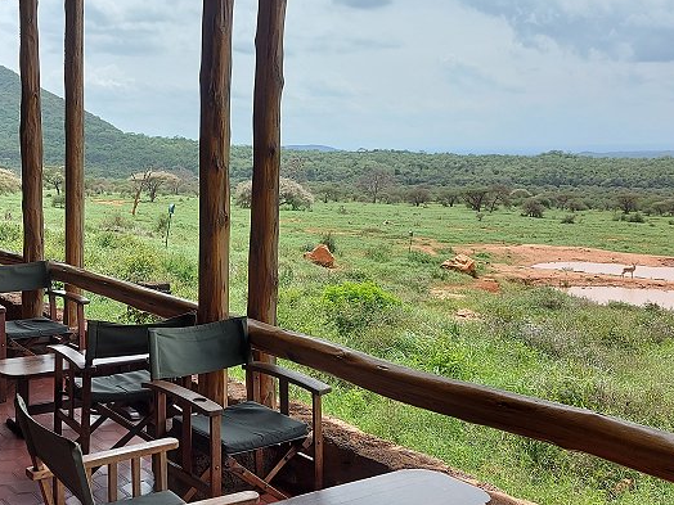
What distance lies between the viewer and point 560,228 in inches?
829

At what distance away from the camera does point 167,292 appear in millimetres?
6376

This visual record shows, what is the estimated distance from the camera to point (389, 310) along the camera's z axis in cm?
1159

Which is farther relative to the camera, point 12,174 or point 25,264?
point 12,174

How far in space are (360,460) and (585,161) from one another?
2245cm

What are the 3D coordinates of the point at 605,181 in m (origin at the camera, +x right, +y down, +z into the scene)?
(6.75, -1.79, 22.54)

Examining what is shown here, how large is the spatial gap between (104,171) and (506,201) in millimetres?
13393

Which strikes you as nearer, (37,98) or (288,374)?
(288,374)

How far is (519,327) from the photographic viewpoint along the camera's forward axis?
12.8m

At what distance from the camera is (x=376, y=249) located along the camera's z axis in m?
19.4

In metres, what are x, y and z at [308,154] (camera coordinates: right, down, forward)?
(-0.95, -3.16, 28.16)

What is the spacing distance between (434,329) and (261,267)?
7.60 m

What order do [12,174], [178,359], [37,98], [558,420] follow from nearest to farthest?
[558,420]
[178,359]
[37,98]
[12,174]

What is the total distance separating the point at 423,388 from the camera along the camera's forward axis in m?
3.58

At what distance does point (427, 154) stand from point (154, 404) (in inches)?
1053

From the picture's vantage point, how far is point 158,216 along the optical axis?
23558 mm

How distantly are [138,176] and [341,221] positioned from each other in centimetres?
797

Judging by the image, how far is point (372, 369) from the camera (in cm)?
386

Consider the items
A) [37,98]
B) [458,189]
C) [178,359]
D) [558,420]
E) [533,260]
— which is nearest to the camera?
[558,420]

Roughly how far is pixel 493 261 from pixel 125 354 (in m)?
15.3

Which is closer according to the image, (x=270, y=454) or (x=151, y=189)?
(x=270, y=454)

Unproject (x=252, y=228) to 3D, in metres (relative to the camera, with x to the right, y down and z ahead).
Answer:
(-0.43, -0.12, 4.39)

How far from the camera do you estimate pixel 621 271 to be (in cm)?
1680
